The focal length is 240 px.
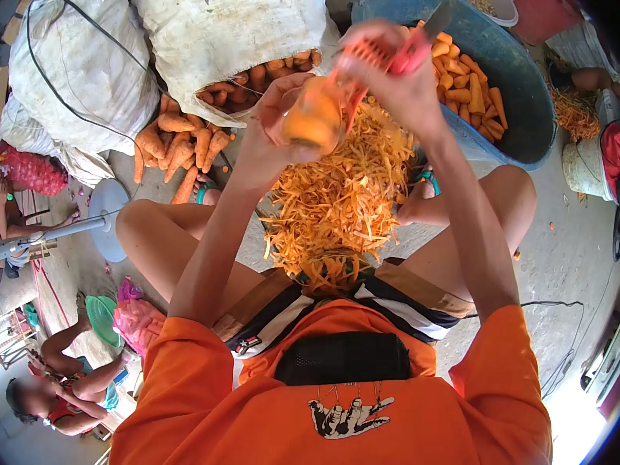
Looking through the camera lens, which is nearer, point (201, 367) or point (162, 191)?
point (201, 367)

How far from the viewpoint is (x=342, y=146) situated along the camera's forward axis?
69.0 centimetres

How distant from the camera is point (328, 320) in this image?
0.373 meters

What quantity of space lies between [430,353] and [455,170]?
0.988 ft

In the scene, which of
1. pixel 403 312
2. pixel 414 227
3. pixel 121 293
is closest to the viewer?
pixel 403 312

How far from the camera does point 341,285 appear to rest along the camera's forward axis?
0.503m

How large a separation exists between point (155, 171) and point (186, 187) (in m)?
0.219

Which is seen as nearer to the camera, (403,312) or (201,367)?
(201,367)

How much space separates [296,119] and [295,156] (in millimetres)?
36

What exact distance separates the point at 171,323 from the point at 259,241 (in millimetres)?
573

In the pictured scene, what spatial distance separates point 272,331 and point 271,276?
0.348 ft

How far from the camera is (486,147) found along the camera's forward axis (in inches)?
17.06

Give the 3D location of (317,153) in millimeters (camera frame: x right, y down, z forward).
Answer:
(7, -71, 208)

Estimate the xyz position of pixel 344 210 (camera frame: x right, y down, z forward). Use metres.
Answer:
(0.102, -0.064, 0.705)

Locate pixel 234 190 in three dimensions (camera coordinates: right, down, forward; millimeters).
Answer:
(-89, -50, 272)

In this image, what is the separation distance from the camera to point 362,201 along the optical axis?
27.65 inches

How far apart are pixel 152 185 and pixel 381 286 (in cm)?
94.3

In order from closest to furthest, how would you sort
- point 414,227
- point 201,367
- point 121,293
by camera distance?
point 201,367 < point 414,227 < point 121,293

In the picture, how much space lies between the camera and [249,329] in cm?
37.8

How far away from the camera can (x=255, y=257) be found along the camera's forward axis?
2.758 ft

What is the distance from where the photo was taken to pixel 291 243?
78.2 centimetres

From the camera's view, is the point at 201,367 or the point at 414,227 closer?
the point at 201,367

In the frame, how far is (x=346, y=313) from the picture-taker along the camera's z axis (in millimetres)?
380
